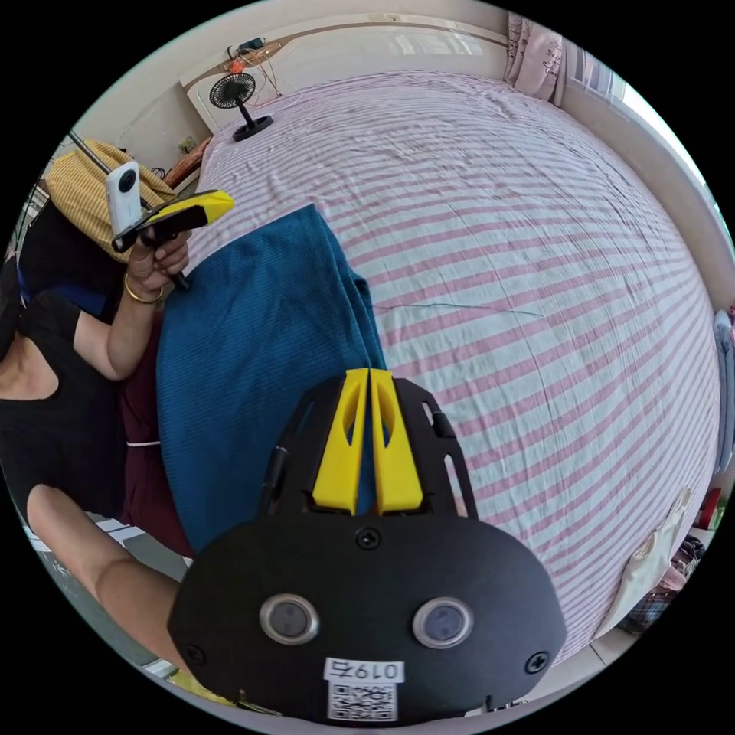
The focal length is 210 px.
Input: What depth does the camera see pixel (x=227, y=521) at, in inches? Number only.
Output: 8.5
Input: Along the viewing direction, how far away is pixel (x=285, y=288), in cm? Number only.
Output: 26.4
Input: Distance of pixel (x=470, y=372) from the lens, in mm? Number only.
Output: 223
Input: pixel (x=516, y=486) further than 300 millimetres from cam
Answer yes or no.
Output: No.
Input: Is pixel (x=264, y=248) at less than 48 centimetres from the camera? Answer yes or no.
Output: Yes.
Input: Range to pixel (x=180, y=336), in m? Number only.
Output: 0.268
